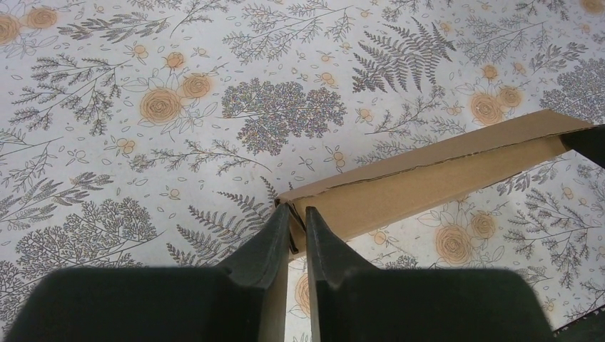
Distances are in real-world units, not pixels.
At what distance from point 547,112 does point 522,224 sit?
16.7 centimetres

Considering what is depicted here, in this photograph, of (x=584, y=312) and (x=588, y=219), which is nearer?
(x=584, y=312)

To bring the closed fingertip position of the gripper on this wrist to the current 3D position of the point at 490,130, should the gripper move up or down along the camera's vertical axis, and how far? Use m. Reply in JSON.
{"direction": "up", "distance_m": 0.048}

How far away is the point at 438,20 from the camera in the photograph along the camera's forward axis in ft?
1.298

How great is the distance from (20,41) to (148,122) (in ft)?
0.513

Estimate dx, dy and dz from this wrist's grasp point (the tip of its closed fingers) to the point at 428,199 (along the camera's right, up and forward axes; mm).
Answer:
(72, 4, 24)

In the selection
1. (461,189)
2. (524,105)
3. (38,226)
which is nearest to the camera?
(461,189)

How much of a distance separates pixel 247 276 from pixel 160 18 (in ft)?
1.195

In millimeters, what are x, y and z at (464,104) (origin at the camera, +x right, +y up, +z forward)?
(190, 83, 362)

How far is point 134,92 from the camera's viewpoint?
1.011 feet

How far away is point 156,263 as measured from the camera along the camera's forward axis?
0.867ft

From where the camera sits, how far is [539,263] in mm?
314

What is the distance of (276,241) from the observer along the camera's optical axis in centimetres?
9.9

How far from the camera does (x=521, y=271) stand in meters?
0.309

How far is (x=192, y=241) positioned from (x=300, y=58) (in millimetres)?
226

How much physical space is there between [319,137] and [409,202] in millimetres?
167

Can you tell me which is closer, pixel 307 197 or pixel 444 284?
pixel 444 284

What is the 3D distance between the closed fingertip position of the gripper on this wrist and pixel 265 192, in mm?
151

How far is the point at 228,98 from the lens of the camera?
321 millimetres

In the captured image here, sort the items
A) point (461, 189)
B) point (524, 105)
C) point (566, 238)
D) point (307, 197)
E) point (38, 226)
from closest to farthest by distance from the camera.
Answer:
point (307, 197) → point (461, 189) → point (38, 226) → point (566, 238) → point (524, 105)

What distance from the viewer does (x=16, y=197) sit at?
26.4cm

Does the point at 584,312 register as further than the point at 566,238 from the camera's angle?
No

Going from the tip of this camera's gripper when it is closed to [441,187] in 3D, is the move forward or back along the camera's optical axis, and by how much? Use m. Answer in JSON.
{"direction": "forward", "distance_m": 0.026}

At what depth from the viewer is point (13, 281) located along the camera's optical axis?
0.807 ft

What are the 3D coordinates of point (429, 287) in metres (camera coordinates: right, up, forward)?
(0.013, -0.012, 0.032)

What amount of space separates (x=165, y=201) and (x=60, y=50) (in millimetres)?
196

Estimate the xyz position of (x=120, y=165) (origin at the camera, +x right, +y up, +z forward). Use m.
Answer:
(-0.171, 0.008, 0.284)
